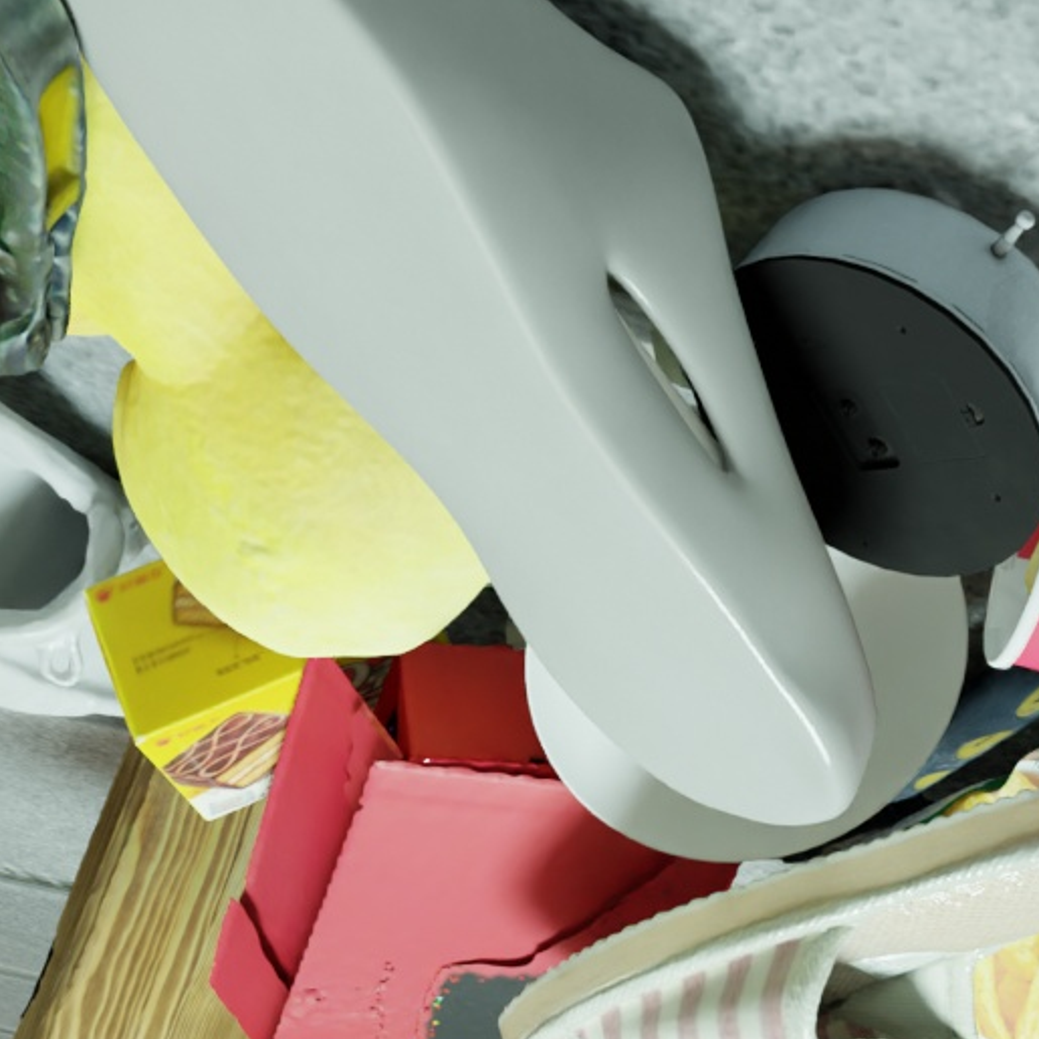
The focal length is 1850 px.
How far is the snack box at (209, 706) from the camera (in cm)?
63.9
